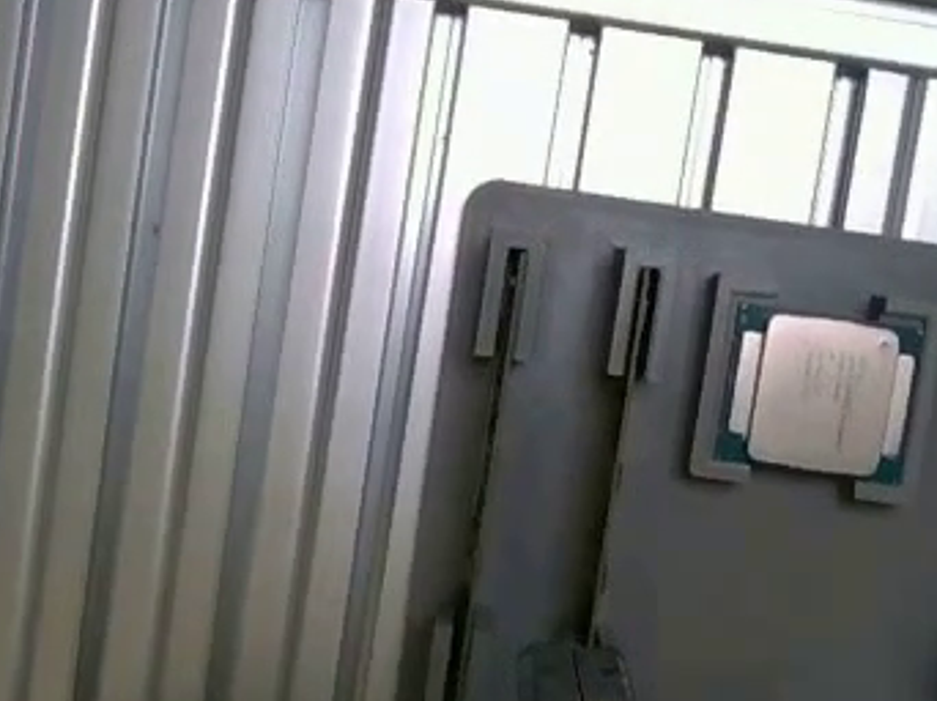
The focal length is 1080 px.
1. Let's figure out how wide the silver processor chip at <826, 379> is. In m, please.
0.038 metres
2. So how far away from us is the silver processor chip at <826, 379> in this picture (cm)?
29.8 centimetres
